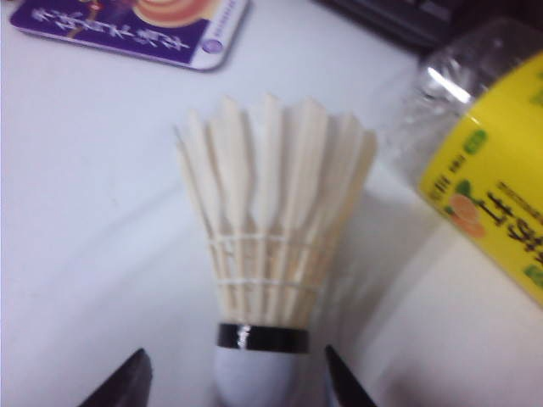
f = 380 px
Which side of the shuttlecock at pixel (274,174), left or right from the camera's view, is farther from the yellow label at pixel (481,180) for a hand to reach in?
A. left
B. right
Answer:
A
An arrow in the image starts at the shuttlecock at pixel (274,174) and ends at the yellow label at pixel (481,180). Ignoring vertical movement, which way does it point, left or right?
A. left
B. right
Answer:
B
